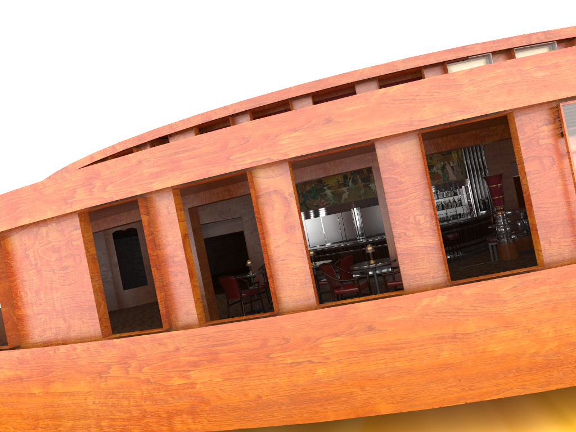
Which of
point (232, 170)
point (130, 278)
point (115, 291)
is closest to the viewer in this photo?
point (232, 170)

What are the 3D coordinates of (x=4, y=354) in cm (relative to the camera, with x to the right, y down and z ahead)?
(-359, 167, 631)

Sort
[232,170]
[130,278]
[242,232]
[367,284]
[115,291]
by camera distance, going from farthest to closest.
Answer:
[242,232] > [130,278] > [115,291] > [367,284] > [232,170]

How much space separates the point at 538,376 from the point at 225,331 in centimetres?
293

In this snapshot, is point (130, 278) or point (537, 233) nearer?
point (537, 233)

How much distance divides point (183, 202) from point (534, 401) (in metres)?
5.66

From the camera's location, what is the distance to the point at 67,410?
19.1 feet

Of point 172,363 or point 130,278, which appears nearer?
point 172,363

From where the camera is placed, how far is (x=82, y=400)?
570 centimetres

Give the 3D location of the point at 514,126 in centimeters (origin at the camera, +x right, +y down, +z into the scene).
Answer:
(207, -88, 455)

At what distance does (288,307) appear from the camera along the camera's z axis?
503cm

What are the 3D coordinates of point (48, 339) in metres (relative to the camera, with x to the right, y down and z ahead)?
(-2.97, 1.45, 6.20)

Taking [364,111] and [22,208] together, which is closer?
[364,111]

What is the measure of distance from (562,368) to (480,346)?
731mm

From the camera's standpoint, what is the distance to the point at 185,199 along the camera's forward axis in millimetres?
8134

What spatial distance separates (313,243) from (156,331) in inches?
464

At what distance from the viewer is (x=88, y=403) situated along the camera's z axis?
5667 mm

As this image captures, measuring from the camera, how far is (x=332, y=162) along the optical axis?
7343mm

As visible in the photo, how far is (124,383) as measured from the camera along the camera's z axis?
5.42m

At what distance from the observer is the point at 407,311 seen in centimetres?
458

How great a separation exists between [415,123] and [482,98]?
24.4 inches

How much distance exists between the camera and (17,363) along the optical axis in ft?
20.3

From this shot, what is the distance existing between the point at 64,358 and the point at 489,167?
47.5 feet
